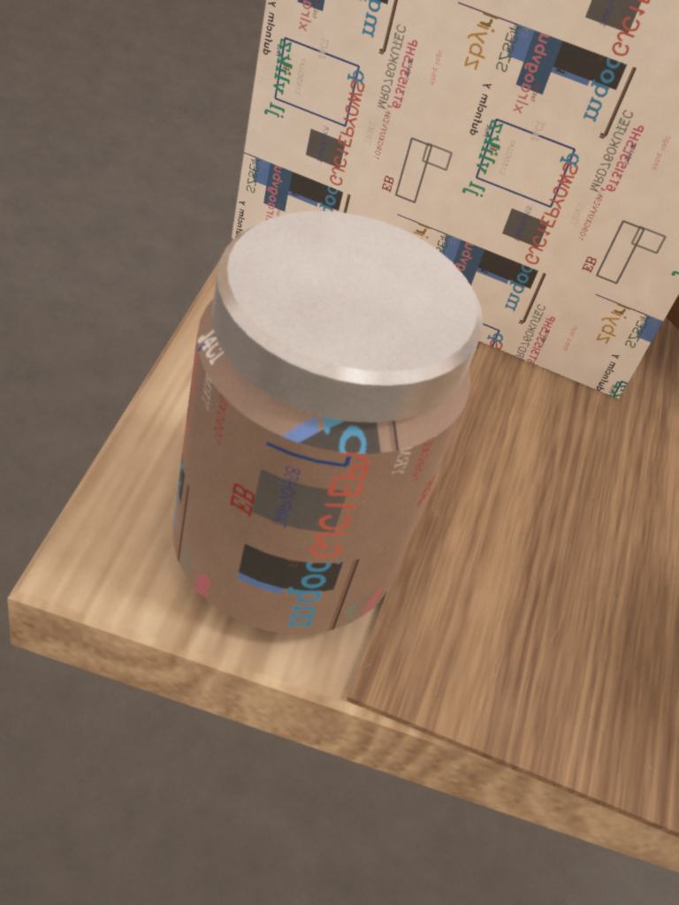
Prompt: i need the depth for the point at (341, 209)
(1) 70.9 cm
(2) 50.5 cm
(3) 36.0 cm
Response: 3

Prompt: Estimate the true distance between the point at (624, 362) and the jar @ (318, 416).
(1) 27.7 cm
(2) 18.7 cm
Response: 2

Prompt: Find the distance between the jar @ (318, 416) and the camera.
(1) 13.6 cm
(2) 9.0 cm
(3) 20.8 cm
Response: 3

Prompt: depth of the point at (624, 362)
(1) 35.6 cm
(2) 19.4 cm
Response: 1

